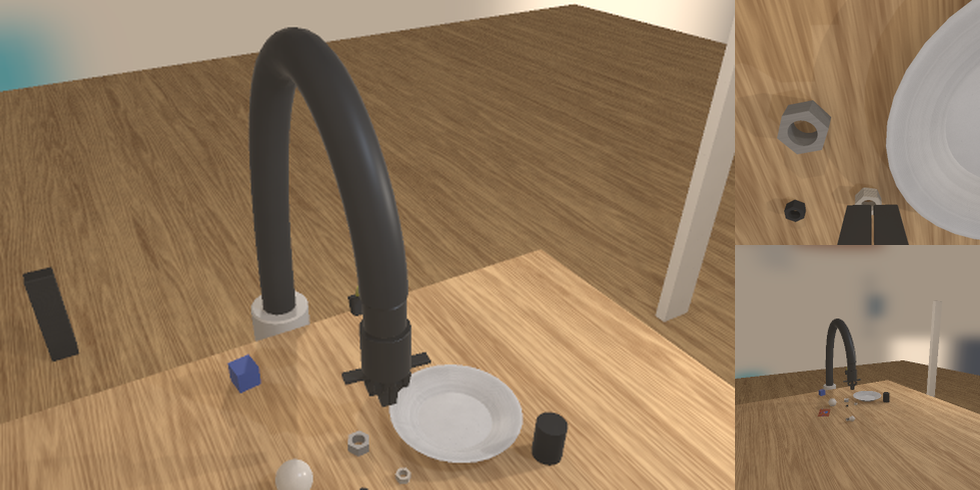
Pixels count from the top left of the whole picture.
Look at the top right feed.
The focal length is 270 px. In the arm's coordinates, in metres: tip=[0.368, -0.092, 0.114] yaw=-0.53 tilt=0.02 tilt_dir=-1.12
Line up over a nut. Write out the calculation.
Nut: at (799, 137)
Where the gripper would land: (869, 124)
Gap right in the image ≈ -0.041 m
Gap up in the image ≈ -0.005 m
Image right, in the arm's axes = (cos(yaw), sin(yaw)) = (cos(-0.53), sin(-0.53)) = (0.863, -0.506)
Image up, in the arm's axes = (-sin(yaw), cos(yaw)) = (0.506, 0.863)
Move = gap right * image right + gap up * image up = -0.041 * (0.863, -0.506) + (-0.005) * (0.506, 0.863) = (-0.038, 0.016) m
New position = tip + move = (0.368, -0.092) + (-0.038, 0.016) = (0.330, -0.076) m
Distance to move = sqrt((-0.038)^2 + 0.016^2) = 0.041 m
Already lined up (within 0.02 m)? 0.041 >= 0.02, so no
